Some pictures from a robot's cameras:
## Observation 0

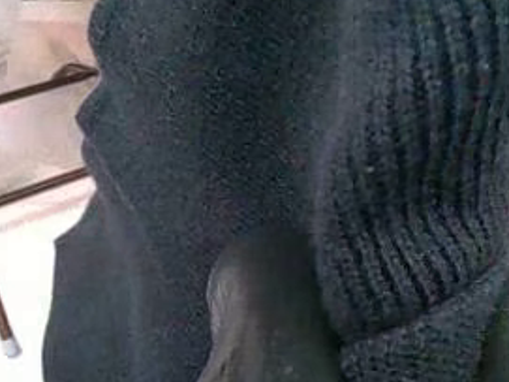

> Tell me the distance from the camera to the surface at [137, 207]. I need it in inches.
Depth: 4.8 in.
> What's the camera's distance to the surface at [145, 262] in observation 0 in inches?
5.0 in from the camera.
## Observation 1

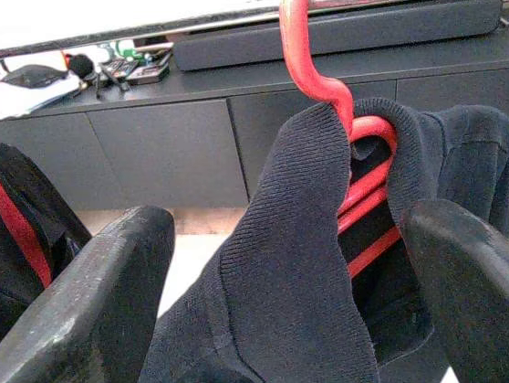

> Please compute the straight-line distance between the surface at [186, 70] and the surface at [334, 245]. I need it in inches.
About 36.2 in.
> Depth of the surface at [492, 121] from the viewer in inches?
6.1 in or so.
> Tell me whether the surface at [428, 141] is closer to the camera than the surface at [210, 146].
Yes
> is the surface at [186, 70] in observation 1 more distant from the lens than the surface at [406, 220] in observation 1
Yes
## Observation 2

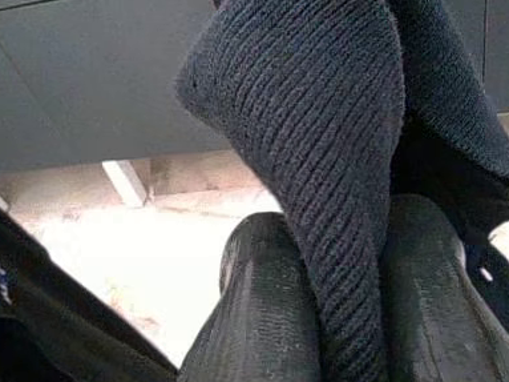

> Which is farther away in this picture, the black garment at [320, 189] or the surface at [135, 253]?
That's the surface at [135, 253].
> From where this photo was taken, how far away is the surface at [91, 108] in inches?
About 38.3 in.
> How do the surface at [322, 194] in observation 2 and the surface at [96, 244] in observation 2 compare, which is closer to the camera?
I'd say the surface at [322, 194] in observation 2.
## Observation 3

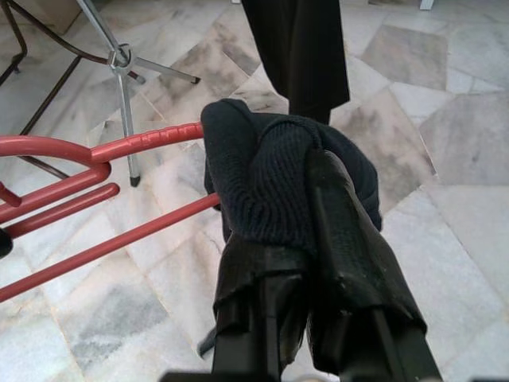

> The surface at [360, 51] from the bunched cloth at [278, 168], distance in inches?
The distance is about 45.6 in.
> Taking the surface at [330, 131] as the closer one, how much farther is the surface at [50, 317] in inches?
Looks like 29.3 in.
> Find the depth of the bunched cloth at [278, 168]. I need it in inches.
I'd say 2.8 in.
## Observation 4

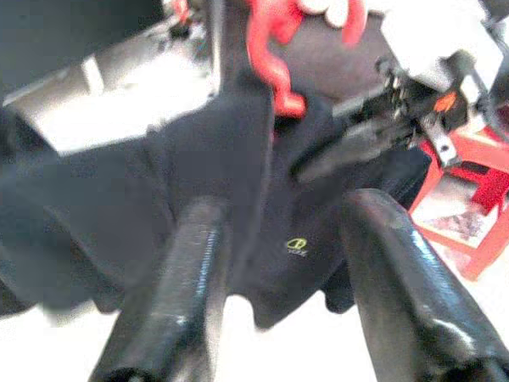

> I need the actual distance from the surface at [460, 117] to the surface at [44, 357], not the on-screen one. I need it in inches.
I get 36.3 in.
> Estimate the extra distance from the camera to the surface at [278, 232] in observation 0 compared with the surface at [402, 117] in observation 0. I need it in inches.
Close to 1.2 in.
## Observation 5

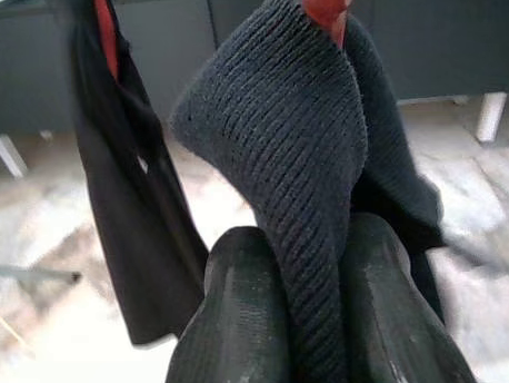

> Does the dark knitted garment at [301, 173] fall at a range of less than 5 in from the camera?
Yes
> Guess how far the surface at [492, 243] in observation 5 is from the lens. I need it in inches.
It's roughly 39.4 in from the lens.
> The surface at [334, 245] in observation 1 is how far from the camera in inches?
About 4.5 in from the camera.
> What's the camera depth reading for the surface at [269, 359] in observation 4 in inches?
Around 30.9 in.
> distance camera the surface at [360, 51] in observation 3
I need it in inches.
Close to 42.5 in.
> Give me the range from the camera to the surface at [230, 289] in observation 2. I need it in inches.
The surface at [230, 289] in observation 2 sits about 2.7 in away.
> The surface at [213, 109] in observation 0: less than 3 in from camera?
No
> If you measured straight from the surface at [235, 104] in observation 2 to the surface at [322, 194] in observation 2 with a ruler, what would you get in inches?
That's roughly 0.7 in.
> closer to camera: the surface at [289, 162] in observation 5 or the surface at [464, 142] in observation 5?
The surface at [289, 162] in observation 5 is closer to the camera.
